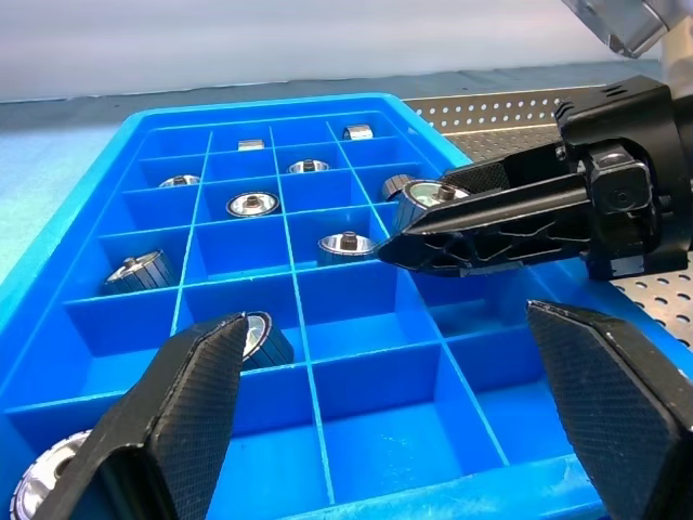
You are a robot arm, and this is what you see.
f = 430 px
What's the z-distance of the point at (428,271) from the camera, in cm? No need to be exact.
About 17 cm.
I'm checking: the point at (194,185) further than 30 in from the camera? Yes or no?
no
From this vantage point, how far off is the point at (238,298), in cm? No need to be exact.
About 21 cm from the camera.
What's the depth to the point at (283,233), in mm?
268 mm or so.
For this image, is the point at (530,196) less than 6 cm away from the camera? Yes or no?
no
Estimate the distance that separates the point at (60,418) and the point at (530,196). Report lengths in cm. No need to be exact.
Straight line: 18 cm.
